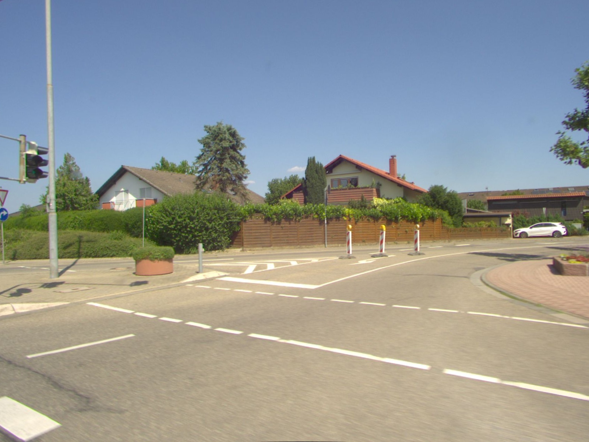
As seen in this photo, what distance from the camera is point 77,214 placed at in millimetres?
27891

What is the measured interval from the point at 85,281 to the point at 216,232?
10427mm

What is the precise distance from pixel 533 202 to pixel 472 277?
39.8 metres

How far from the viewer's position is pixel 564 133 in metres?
15.2

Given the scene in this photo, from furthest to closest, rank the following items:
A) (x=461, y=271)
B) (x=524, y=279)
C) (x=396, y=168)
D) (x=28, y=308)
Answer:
(x=396, y=168) → (x=461, y=271) → (x=524, y=279) → (x=28, y=308)

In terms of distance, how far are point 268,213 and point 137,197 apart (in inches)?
712

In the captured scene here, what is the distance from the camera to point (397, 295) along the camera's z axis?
8.28m

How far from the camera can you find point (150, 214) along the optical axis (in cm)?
2349

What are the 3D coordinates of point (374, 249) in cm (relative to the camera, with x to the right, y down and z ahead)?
(503, 175, 2259)

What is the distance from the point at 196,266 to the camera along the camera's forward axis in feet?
46.9

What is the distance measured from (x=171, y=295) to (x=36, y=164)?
13.3 ft

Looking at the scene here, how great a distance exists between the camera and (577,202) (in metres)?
41.0

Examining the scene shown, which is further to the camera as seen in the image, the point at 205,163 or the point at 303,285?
the point at 205,163

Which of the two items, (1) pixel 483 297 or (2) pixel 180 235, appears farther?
(2) pixel 180 235

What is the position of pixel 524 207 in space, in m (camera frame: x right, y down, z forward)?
(28.10, -1.62, 43.67)

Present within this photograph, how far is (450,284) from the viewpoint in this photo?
9.84 m

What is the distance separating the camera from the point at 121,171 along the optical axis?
3496 centimetres

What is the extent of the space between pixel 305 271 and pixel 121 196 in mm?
29109

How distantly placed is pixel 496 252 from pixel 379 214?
769cm

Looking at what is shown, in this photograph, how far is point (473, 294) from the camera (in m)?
8.32

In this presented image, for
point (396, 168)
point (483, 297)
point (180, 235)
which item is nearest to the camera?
point (483, 297)

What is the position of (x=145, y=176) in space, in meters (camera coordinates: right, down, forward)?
(-13.70, -3.96, 33.75)

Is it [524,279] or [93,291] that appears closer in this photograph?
[93,291]
